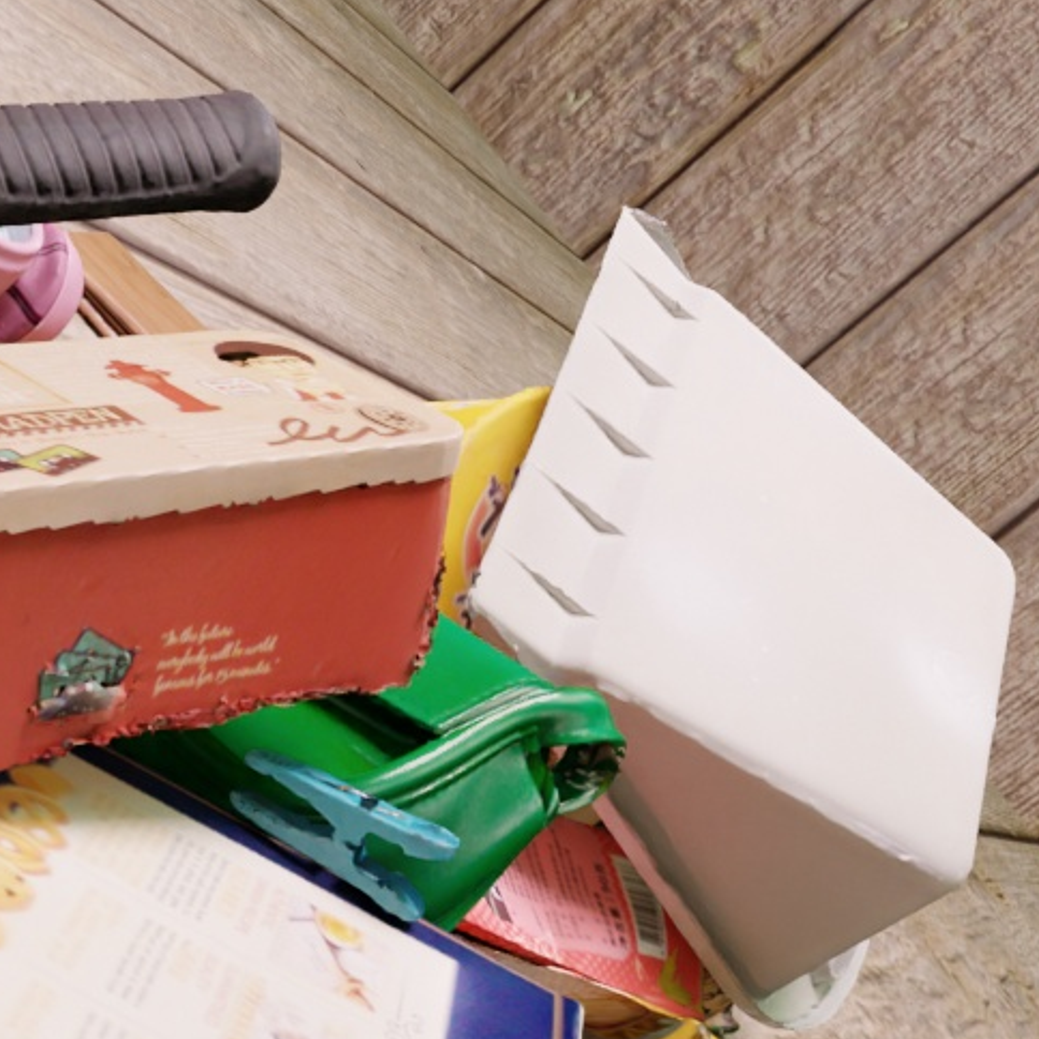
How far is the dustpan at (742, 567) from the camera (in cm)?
73.3
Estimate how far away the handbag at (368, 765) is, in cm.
54.8
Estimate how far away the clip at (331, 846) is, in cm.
46.6
